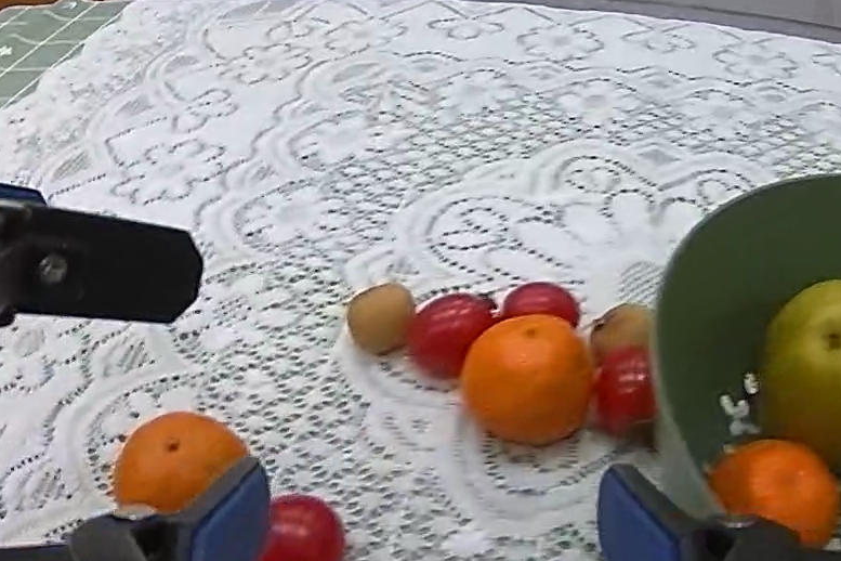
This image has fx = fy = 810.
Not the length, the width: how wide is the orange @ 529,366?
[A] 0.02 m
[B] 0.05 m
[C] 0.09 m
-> [B]
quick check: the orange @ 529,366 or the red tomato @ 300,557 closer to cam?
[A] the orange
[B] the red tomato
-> [B]
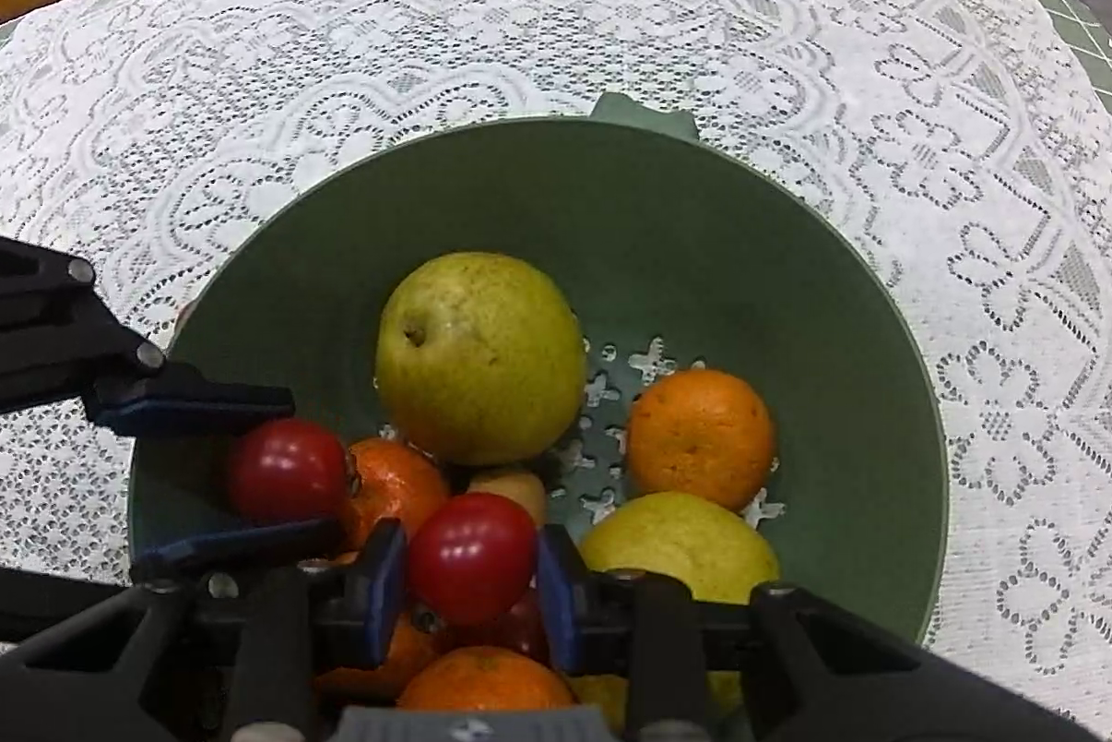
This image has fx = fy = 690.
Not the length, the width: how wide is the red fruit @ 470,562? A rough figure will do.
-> 0.03 m.
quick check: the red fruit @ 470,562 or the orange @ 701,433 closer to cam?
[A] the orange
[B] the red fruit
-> [B]
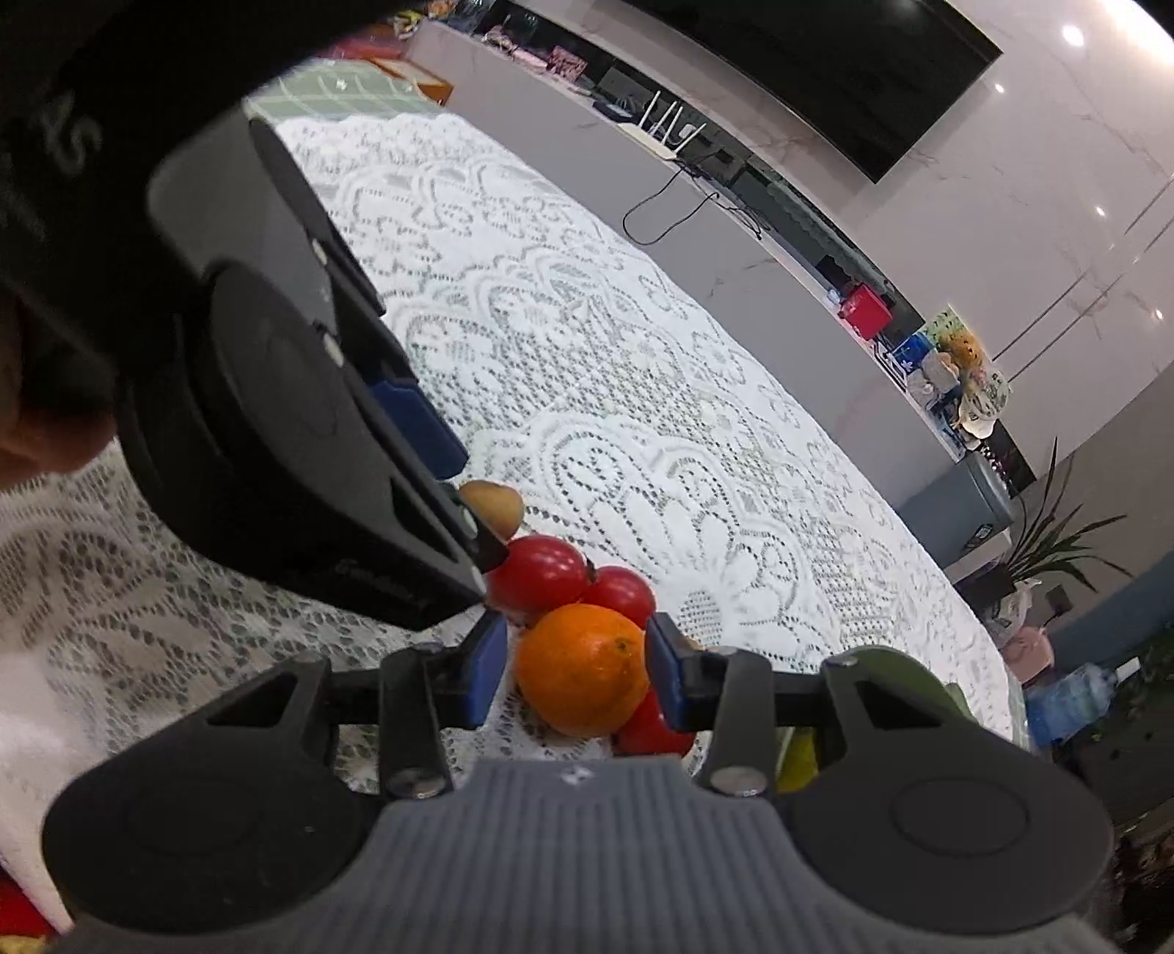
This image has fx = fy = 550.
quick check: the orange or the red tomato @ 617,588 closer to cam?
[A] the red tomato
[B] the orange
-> [B]
